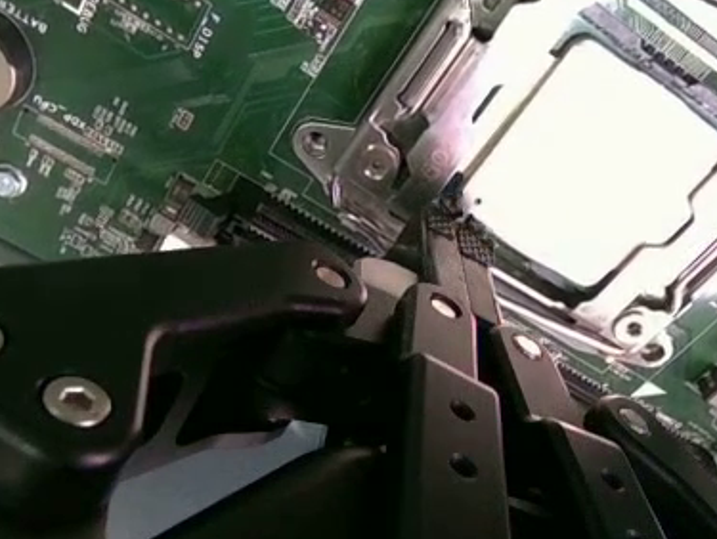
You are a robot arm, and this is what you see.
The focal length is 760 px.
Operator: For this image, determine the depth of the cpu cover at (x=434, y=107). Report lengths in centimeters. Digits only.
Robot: 14.5
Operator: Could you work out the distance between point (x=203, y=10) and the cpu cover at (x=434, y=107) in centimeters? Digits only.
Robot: 4.8
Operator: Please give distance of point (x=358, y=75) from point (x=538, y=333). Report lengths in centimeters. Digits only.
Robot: 7.4
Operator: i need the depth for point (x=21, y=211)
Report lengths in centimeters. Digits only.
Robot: 17.4
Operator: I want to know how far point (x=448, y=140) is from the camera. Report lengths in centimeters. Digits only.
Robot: 14.8
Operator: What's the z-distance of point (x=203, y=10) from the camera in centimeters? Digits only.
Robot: 14.7
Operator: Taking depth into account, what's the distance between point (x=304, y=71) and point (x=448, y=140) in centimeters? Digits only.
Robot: 3.1
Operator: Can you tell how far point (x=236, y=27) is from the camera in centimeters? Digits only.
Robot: 14.8
